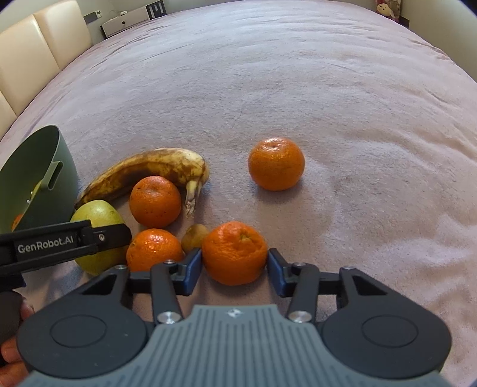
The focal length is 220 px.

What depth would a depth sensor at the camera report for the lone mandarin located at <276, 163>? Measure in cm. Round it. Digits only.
17
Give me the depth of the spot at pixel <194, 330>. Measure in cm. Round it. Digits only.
5
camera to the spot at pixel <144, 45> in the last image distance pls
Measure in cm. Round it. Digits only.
61
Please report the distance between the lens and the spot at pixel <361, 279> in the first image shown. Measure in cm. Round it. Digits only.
8
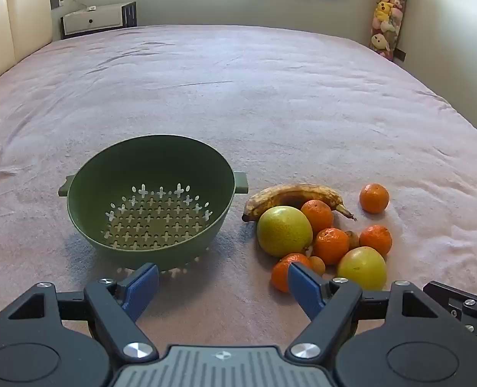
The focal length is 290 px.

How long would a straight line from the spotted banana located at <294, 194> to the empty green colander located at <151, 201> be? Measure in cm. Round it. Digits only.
20
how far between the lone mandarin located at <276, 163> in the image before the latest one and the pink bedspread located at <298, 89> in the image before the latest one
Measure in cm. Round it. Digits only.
17
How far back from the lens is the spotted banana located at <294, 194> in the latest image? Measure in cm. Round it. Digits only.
39
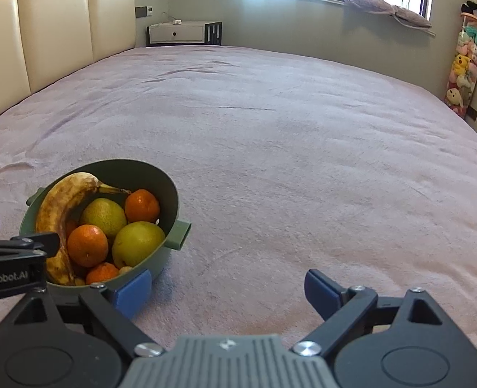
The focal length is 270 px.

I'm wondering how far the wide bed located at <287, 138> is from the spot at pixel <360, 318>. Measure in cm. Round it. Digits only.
52
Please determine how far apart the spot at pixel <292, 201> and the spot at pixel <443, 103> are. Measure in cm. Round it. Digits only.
132
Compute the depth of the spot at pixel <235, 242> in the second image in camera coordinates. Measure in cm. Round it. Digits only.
36
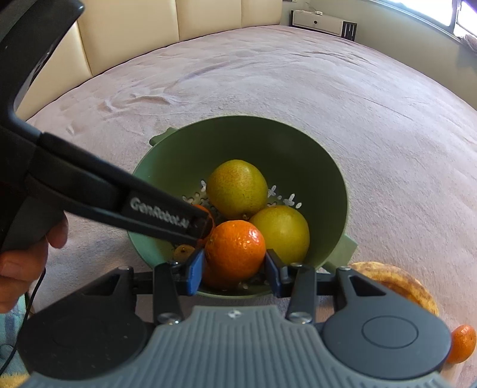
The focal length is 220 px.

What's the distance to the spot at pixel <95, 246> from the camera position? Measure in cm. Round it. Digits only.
23
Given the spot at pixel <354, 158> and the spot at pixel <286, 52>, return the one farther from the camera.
spot at pixel <286, 52>
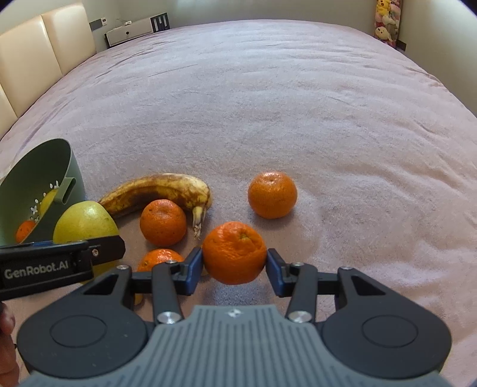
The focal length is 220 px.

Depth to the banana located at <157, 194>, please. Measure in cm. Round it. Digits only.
23
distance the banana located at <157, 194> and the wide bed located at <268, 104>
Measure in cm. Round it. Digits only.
25
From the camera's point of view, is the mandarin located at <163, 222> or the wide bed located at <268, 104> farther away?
wide bed
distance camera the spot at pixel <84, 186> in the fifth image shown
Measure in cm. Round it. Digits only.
27
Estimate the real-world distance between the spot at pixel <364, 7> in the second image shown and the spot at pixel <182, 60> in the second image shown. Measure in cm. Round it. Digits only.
215
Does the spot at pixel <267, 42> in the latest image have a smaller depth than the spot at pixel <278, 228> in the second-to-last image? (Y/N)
N
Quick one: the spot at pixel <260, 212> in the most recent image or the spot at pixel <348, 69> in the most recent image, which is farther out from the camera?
spot at pixel <348, 69> in the most recent image
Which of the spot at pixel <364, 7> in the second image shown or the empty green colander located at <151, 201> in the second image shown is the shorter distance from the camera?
empty green colander located at <151, 201> in the second image shown
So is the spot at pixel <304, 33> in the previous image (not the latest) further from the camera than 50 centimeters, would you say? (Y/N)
Y
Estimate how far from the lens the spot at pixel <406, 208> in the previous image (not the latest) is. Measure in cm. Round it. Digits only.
25
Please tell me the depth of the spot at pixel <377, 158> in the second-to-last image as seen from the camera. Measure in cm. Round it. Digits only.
31
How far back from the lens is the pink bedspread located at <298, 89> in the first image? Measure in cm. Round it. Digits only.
28
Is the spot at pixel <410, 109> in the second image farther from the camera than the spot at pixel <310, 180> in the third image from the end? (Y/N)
Y
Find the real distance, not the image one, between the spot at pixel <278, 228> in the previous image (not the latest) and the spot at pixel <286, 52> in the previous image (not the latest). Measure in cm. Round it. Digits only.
79
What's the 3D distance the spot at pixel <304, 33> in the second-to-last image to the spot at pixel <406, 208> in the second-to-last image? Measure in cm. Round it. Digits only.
131
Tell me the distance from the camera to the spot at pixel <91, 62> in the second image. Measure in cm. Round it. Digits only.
91
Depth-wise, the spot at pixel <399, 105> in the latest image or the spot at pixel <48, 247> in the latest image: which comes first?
spot at pixel <48, 247> in the latest image
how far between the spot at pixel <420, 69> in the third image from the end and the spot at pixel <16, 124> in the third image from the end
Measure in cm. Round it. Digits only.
271
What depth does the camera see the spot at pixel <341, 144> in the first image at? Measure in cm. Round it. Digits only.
21
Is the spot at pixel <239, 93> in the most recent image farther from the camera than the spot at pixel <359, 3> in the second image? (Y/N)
N
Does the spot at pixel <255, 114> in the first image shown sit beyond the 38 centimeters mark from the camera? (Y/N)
N
